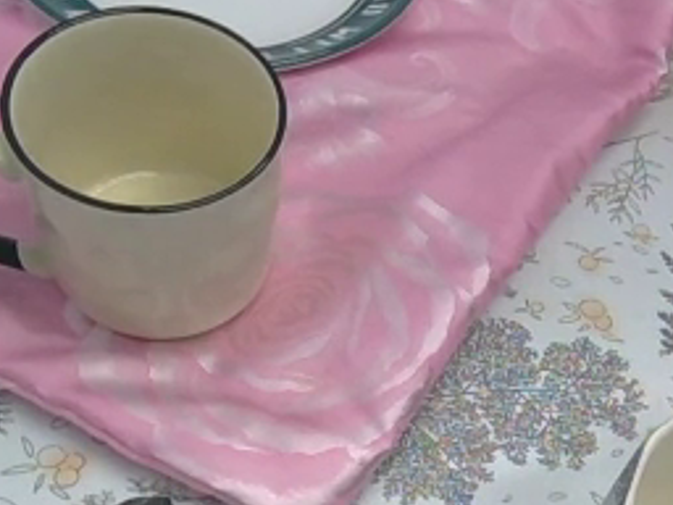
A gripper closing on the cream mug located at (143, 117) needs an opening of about 0.093 m.
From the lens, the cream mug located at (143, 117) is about 0.378 m away.
